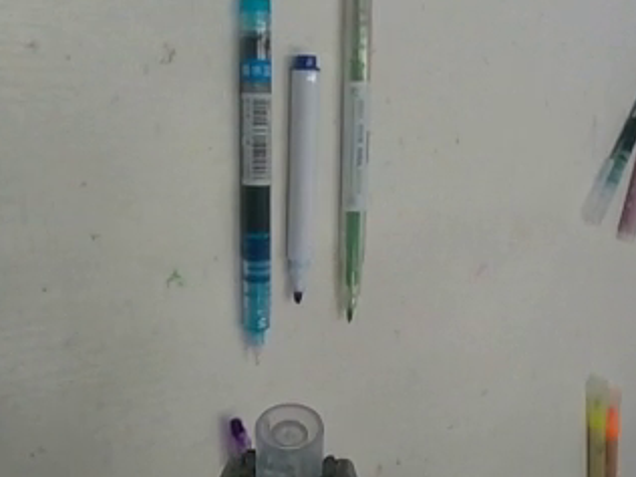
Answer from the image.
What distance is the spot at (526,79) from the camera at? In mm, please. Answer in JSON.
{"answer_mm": 404}

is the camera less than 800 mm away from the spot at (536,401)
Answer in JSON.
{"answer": true}

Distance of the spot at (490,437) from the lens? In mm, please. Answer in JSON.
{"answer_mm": 437}

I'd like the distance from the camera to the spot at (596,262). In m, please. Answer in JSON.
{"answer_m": 0.513}

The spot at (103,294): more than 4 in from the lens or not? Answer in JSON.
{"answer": true}

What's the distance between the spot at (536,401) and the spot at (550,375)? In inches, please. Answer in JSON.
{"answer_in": 0.8}

